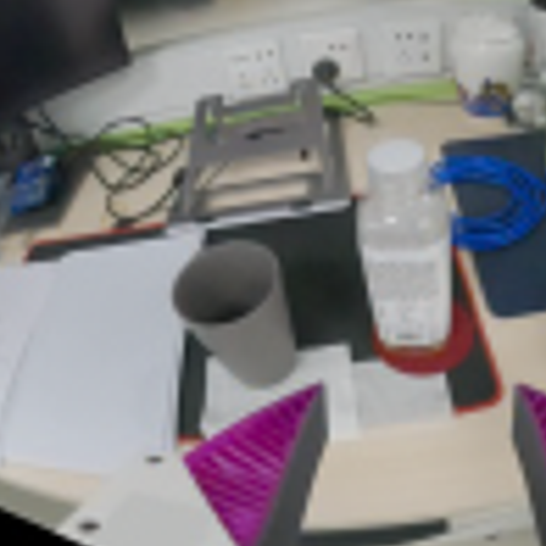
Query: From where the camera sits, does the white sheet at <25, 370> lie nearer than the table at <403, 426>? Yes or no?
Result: no
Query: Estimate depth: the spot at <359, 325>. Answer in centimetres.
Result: about 41.1 centimetres
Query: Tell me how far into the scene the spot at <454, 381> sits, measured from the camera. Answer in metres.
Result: about 0.347 metres
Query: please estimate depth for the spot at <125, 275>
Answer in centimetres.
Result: about 53.4 centimetres
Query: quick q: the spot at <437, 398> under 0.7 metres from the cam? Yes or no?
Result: yes
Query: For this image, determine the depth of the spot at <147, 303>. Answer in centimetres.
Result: about 49.4 centimetres
